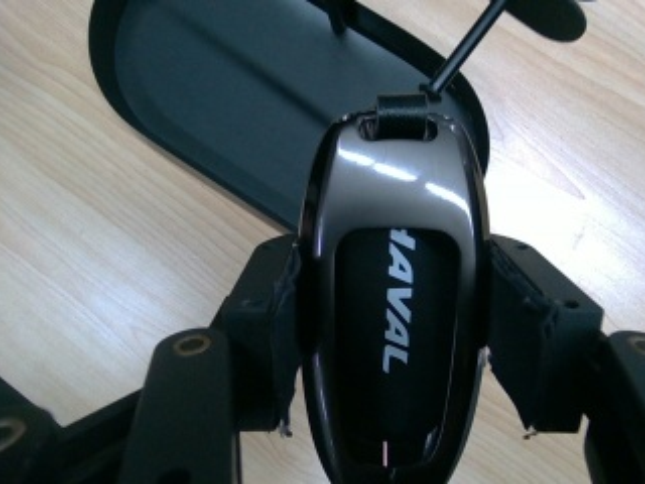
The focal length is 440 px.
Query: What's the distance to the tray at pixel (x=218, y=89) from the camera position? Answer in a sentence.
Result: It's roughly 33.4 cm from the lens.
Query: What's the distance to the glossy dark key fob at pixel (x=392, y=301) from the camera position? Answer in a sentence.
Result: It's roughly 8.5 cm from the lens.
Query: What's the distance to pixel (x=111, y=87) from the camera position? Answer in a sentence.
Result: It's roughly 33.9 cm from the lens.
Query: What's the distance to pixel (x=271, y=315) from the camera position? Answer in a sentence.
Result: It's roughly 7.1 cm from the lens.
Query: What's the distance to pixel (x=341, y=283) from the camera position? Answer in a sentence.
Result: It's roughly 8.7 cm from the lens.
